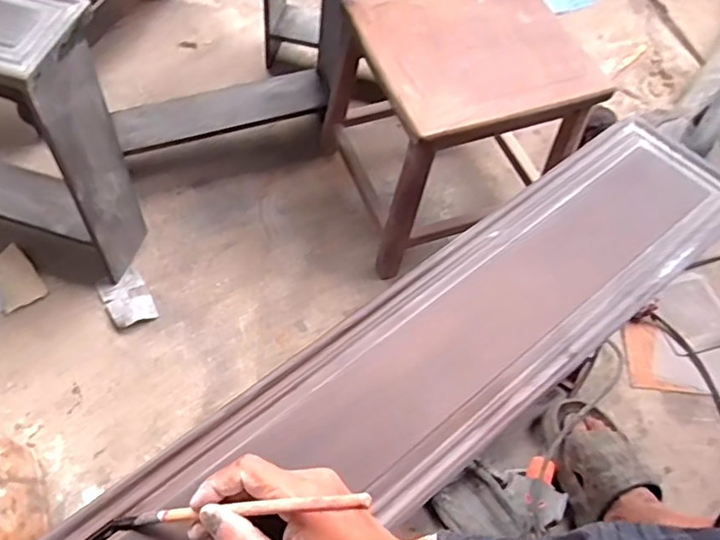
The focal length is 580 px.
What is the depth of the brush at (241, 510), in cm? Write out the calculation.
Opposite edges: (111, 522), (371, 499)
Physical size across the view ~ 16.6 cm
Apparent size = sqrt((371 - 111)**2 + (522 - 499)**2) = 261 px
Distance from the camera = focal length * physical size / apparent size = 580 * 16.6 / 261 = 36.9 cm
